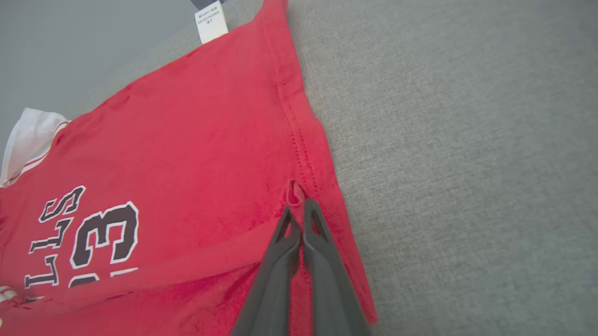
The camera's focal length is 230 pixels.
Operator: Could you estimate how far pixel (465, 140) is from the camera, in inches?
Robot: 4.2 inches.
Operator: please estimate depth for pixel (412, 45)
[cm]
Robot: 13.1 centimetres.
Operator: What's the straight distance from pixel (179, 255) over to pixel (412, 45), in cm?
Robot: 18.5 centimetres.
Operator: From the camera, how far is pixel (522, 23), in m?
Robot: 0.115 metres.
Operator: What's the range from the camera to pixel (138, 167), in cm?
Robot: 17.6 centimetres.
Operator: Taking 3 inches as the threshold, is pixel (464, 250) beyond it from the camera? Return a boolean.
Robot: True
